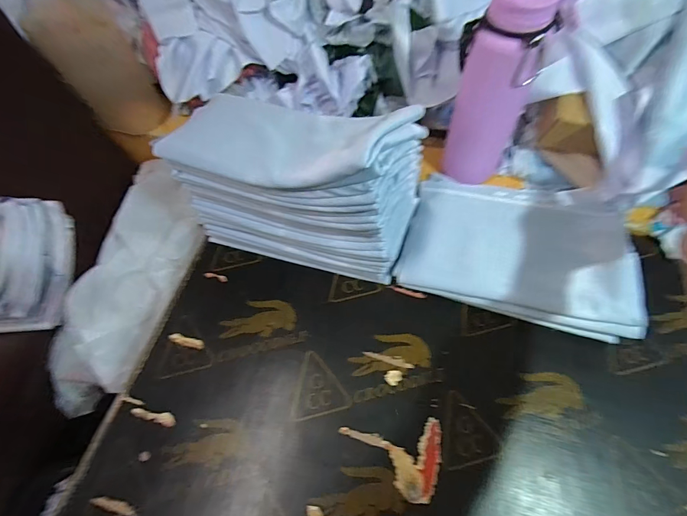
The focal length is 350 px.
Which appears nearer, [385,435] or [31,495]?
[385,435]

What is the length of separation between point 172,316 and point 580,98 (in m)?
0.65

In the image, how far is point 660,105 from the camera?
0.41 metres

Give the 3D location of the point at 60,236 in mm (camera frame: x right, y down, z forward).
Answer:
(-495, -38, 621)

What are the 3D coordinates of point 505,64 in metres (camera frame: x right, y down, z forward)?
(0.191, -0.227, 0.406)

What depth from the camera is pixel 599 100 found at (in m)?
0.46

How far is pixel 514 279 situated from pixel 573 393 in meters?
0.16

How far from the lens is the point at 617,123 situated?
45.0 centimetres

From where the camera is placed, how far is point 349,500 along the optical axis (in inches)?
15.99

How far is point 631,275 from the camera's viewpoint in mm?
450

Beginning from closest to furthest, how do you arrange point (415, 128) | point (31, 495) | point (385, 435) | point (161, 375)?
point (415, 128) → point (385, 435) → point (161, 375) → point (31, 495)

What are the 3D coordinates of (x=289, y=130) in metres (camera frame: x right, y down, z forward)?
(-0.065, -0.152, 0.420)

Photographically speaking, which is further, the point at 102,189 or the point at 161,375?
the point at 102,189

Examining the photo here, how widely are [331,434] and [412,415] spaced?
0.11 metres

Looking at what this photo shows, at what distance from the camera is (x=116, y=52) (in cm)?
63.8

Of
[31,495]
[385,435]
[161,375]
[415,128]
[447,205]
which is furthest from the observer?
[31,495]

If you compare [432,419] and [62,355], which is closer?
[432,419]

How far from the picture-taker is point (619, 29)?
0.44 meters

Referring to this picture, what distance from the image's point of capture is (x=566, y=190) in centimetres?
55.4

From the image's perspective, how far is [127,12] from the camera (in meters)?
0.63

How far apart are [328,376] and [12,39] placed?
0.80 metres

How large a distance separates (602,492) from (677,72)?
1.632 feet

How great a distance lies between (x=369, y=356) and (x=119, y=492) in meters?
0.34
